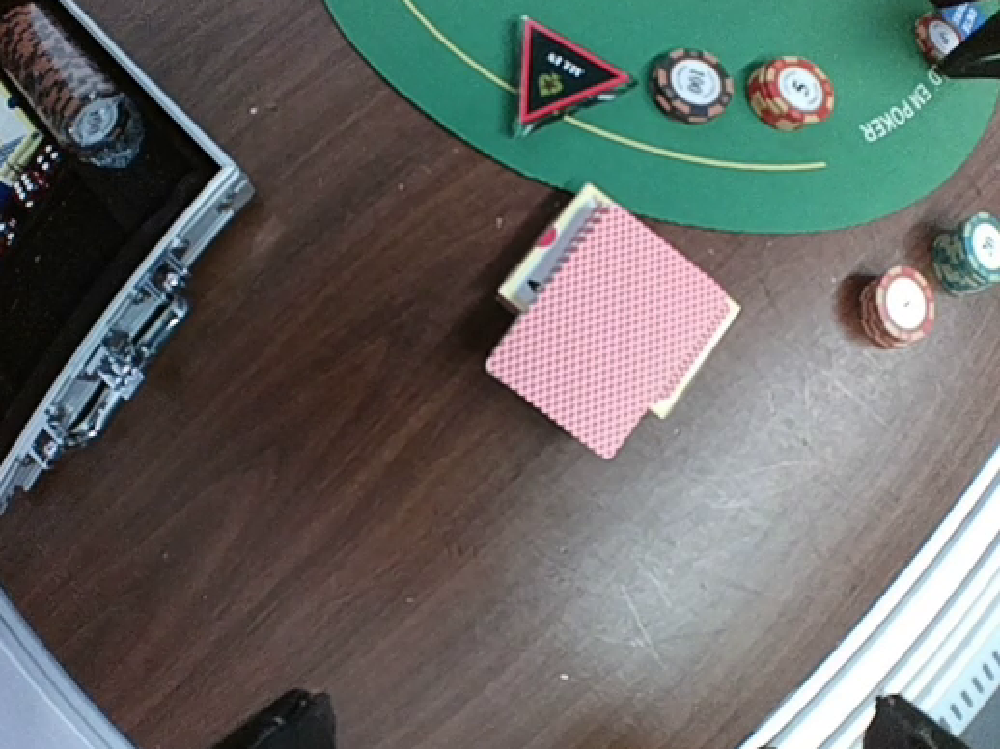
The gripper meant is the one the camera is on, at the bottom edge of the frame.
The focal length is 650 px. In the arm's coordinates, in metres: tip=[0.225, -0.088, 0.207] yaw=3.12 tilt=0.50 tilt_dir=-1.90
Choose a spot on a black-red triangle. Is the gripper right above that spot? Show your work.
Black-red triangle: at (564, 76)
Spot straight below the gripper: (522, 541)
Error right in the image ≈ 0.014 m
Error up in the image ≈ 0.220 m
Image right, in the arm's axes = (cos(yaw), sin(yaw)) = (cos(3.12), sin(3.12)) = (-1.000, 0.022)
Image up, in the arm's axes = (-sin(yaw), cos(yaw)) = (-0.022, -1.000)
Move = error right × image right + error up × image up = 0.014 × (-1.000, 0.022) + 0.220 × (-0.022, -1.000) = (-0.019, -0.220) m
New position = tip + move = (0.225, -0.088) + (-0.019, -0.220) = (0.206, -0.308) m
Length of the move = √((-0.019)² + (-0.220)²) = 0.221 m
Lined up (within 0.02 m)? 0.221 ≥ 0.02, so no
